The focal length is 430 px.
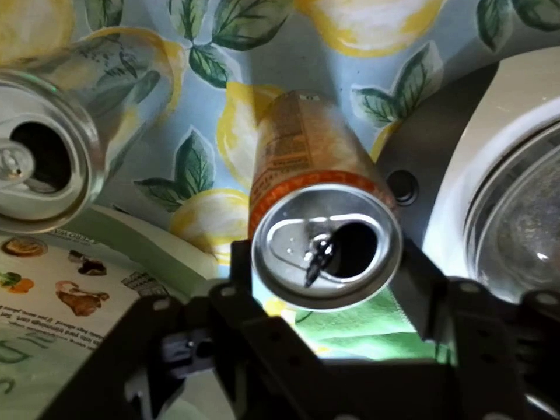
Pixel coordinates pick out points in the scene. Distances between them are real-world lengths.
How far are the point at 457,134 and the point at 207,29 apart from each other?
163 millimetres

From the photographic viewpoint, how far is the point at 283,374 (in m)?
0.084

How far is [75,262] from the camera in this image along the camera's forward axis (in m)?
0.226

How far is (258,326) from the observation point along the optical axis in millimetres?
99

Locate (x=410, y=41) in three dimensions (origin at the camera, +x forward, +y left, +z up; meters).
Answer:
(0.272, -0.080, 0.104)

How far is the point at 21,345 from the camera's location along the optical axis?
0.495ft

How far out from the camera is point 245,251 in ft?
0.494

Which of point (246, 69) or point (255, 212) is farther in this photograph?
point (246, 69)

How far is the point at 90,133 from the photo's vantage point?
14.1 cm

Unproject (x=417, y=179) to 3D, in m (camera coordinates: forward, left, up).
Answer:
(0.274, -0.085, 0.019)

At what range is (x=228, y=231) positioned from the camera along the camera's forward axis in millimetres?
326

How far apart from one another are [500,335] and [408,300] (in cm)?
5.4

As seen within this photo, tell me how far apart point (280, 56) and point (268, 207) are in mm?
158

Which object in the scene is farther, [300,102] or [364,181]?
[300,102]

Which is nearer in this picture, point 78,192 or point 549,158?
point 78,192

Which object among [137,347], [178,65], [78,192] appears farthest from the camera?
[178,65]

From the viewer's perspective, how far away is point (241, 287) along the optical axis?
0.125 m

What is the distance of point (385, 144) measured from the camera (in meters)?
0.291

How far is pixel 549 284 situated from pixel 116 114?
274 millimetres

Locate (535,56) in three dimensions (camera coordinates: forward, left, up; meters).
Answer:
(0.263, -0.148, 0.089)

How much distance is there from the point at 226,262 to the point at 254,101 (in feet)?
0.425

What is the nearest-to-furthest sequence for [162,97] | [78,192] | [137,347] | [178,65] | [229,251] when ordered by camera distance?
[137,347] < [78,192] < [162,97] < [178,65] < [229,251]
